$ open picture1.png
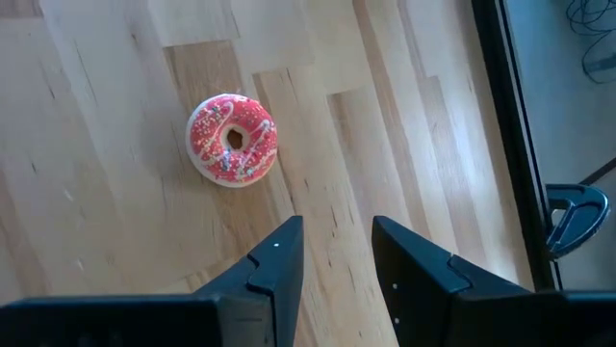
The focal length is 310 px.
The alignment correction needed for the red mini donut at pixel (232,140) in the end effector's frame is 5.3 centimeters left and 1.5 centimeters up.
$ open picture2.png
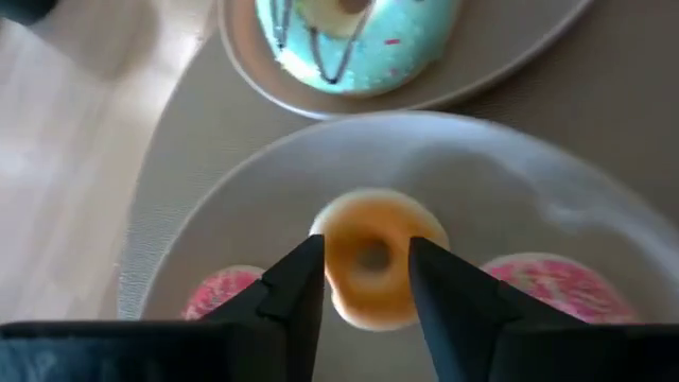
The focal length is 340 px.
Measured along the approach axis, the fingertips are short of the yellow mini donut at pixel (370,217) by 0.6 centimeters.
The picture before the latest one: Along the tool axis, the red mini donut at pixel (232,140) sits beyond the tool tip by 6.6 centimeters.
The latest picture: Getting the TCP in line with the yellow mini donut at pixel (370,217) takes 0.1 centimeters left and 1.0 centimeters up.
